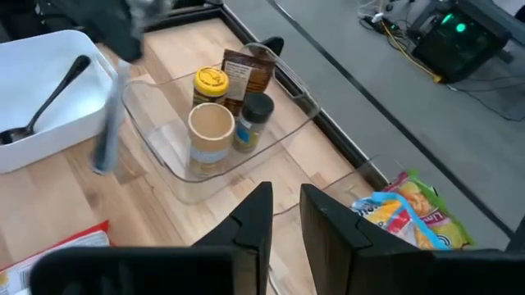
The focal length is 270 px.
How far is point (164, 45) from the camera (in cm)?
54.1
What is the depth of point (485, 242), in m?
1.614
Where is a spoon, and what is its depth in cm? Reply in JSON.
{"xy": [74, 73], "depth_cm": 40.4}
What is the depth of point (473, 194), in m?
1.805
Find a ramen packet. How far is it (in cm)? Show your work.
Position in the image: (427, 204)
Edges: (424, 221), (443, 200)
Apparent size = √((443 - 424)² + (221 - 200)²) = 28 px
True size ≈ 3.7 cm
Depth = focal length × true size / apparent size = 270 × 3.7 / 28 = 35.7 cm
